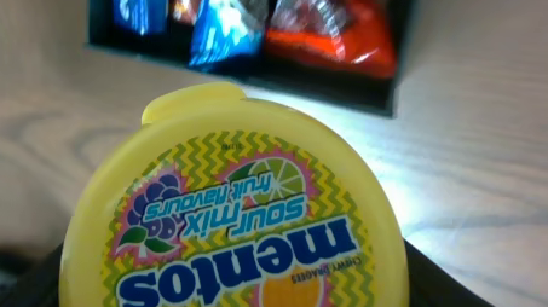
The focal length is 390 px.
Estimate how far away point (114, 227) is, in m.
0.068
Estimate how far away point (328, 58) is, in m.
0.228
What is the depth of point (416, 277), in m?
0.069
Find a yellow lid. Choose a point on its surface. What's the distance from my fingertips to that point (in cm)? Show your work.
Where the fingertips would meet: at (225, 247), depth ≈ 9.5 cm
Yellow lid: at (234, 227), depth ≈ 6.8 cm
Ahead = object depth - fingertip depth = 6.8 - 9.5 = -2.7 cm
Right of the fingertips ≈ 0.2 cm
Down from the fingertips ≈ -1.3 cm
Total distance = √(ahead² + right² + down²) = √((-2.7)² + 0.2² + (-1.3)²) = 3.0 cm
